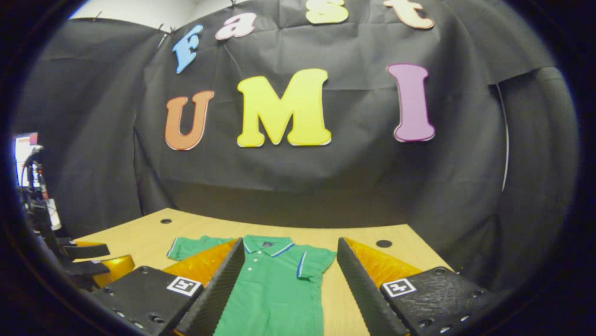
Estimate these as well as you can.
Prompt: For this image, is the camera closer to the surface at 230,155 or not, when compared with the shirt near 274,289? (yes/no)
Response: no

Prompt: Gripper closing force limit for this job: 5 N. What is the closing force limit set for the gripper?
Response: 5 N

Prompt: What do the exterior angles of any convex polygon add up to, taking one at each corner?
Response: The exterior angles of any convex polygon add up to 360 degrees.

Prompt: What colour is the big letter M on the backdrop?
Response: Yellow

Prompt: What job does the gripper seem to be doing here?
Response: Handling or folding a shirt

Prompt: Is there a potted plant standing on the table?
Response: No, there isn't.

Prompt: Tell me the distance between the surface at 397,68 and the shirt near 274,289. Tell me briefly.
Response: About 0.827 metres, straight-line.

